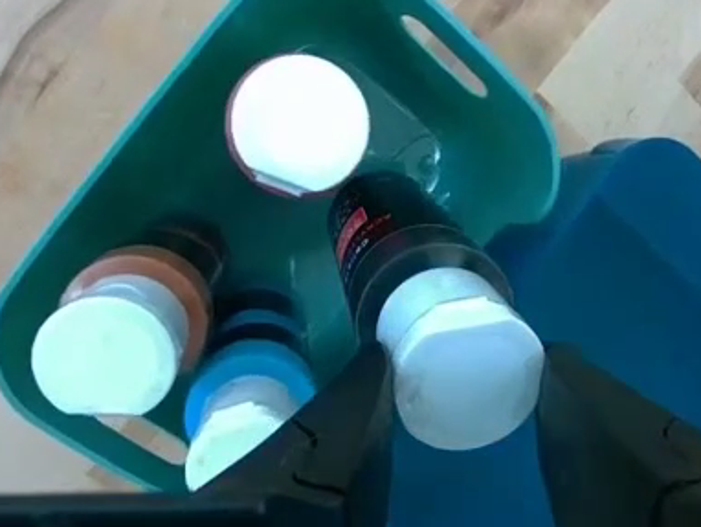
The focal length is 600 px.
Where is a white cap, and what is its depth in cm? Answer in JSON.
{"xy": [298, 120], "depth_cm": 11.5}
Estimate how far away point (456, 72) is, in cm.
19.0
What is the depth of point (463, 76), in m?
0.191
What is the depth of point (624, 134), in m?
0.242
